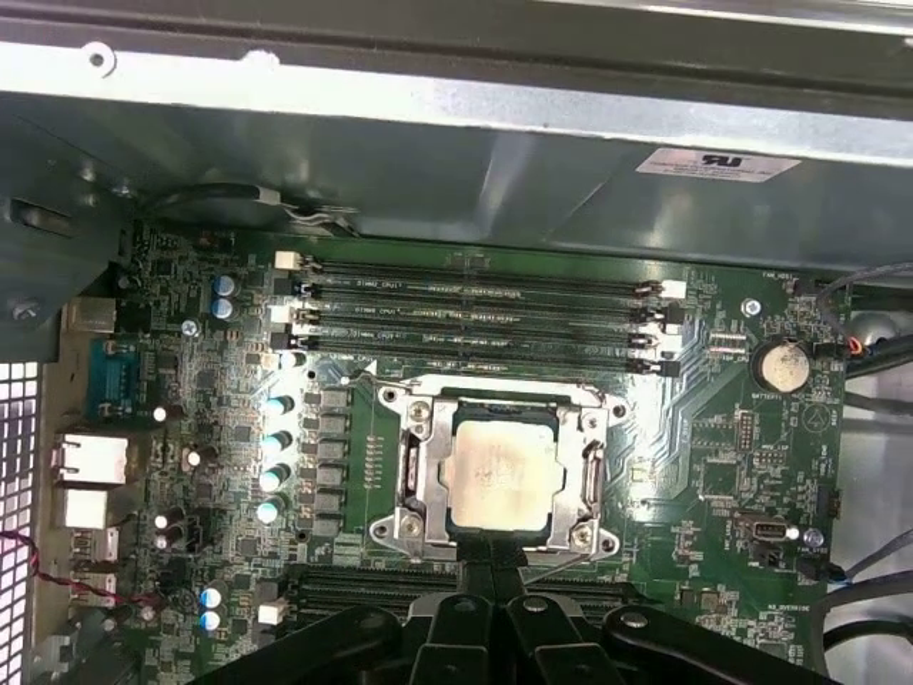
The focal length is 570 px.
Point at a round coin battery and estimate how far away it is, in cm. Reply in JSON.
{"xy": [782, 366], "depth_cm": 23.0}
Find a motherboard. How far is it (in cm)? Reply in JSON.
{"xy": [715, 430], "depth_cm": 23.6}
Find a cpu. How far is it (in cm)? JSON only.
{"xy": [494, 478], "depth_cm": 22.6}
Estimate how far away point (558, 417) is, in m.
0.23
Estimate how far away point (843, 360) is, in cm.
23.6
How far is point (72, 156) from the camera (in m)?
0.15
